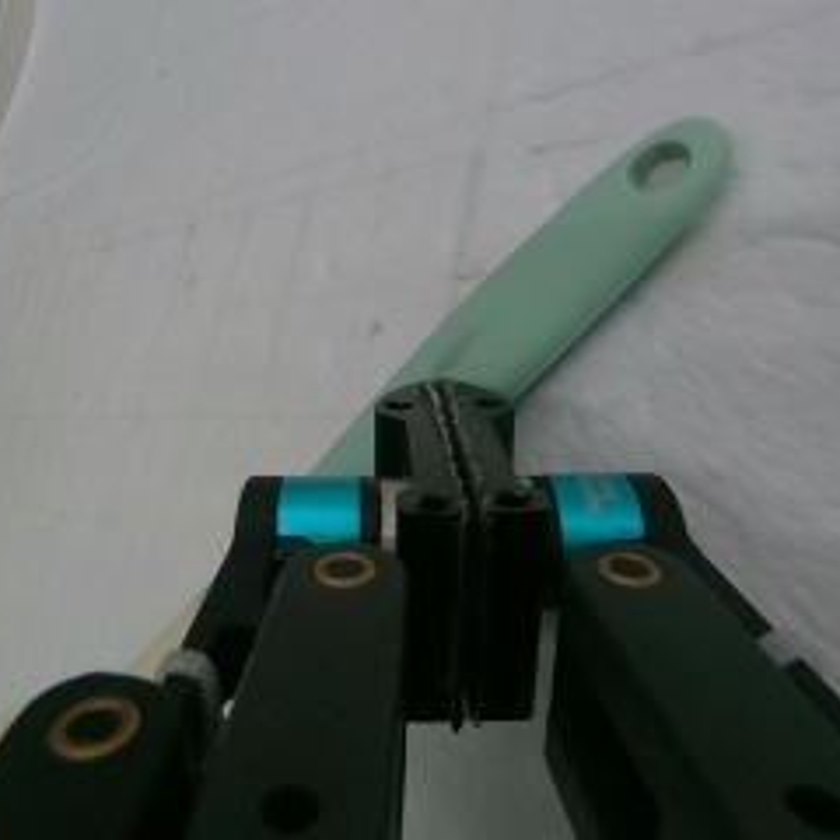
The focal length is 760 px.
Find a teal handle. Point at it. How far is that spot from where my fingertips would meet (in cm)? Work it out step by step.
Where the fingertips would meet: pixel (422, 462), depth ≈ 11.2 cm
Teal handle: pixel (575, 267), depth ≈ 10.3 cm
Forward = object depth − fingertip depth = 10.3 − 11.2 = -0.9 cm
Right of the fingertips ≈ 2.0 cm
Down from the fingertips ≈ -2.7 cm
Distance = √(forward² + right² + down²) = √((-0.9)² + 2.0² + (-2.7)²) = 3.5 cm
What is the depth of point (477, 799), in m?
0.10
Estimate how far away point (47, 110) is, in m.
0.27
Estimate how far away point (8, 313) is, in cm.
23.3
